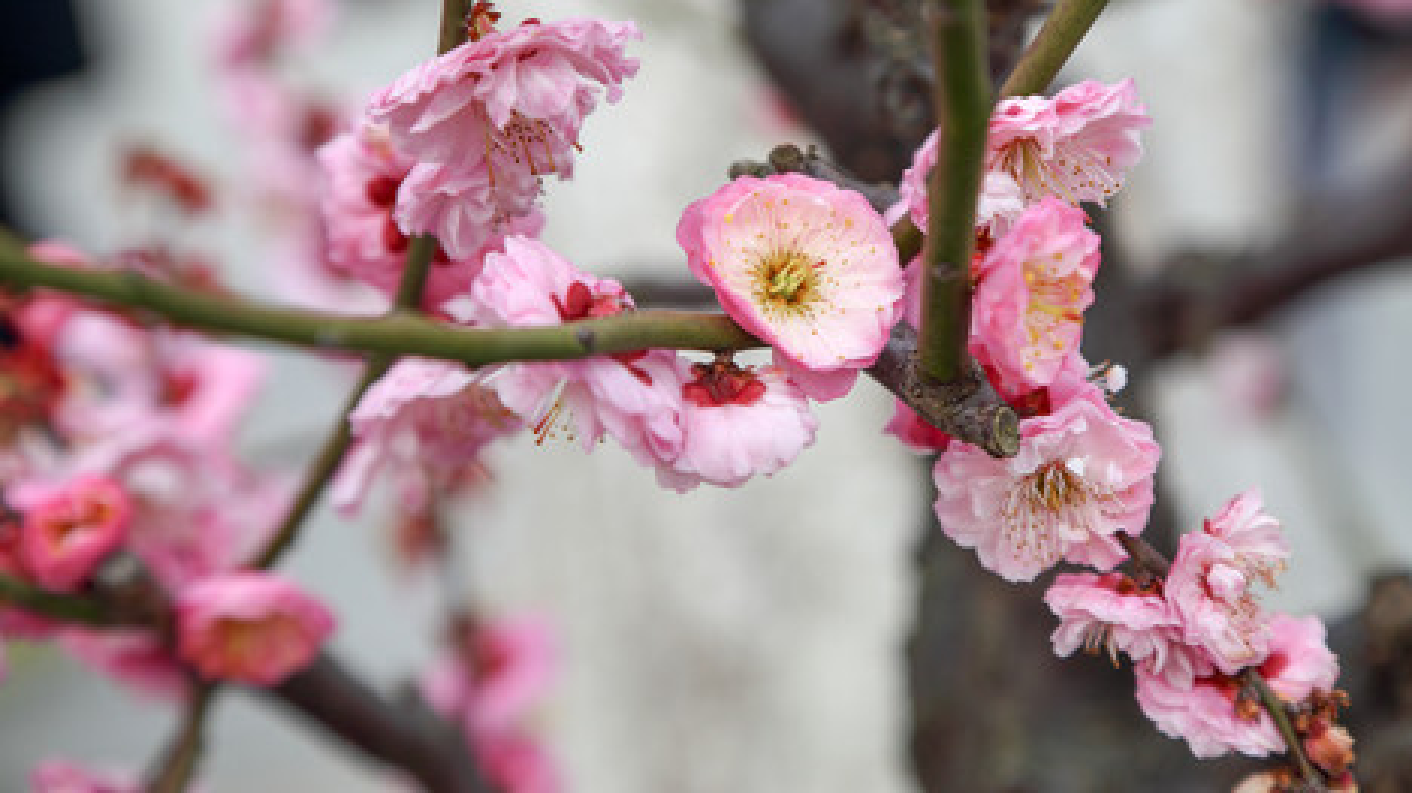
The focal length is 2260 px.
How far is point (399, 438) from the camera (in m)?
0.276
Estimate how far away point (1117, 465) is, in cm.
24.8
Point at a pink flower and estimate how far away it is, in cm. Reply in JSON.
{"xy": [496, 125], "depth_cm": 25.2}
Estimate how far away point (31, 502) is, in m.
0.329
